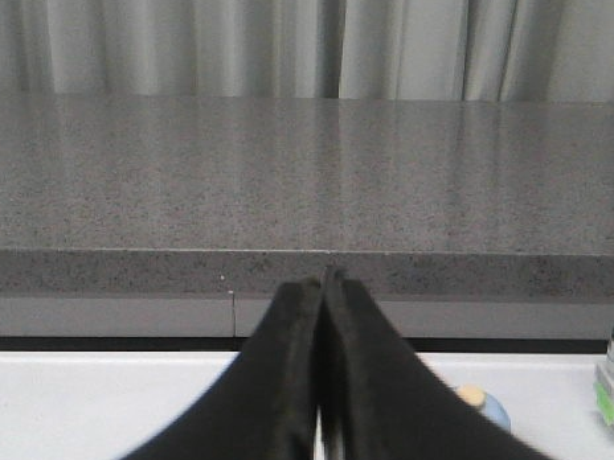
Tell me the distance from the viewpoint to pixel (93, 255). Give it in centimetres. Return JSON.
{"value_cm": 53.6}
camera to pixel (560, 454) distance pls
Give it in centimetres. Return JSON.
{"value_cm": 46.1}
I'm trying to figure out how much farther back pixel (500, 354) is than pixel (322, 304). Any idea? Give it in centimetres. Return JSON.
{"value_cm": 45.9}
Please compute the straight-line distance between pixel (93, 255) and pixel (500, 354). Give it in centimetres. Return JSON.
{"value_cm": 35.5}
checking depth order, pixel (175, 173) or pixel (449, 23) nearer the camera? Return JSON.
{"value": "pixel (175, 173)"}
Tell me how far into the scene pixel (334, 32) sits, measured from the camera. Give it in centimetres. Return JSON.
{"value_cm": 109.6}
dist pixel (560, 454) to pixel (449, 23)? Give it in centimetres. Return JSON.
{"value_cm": 77.6}
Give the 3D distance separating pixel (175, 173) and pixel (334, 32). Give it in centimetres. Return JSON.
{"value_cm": 50.5}
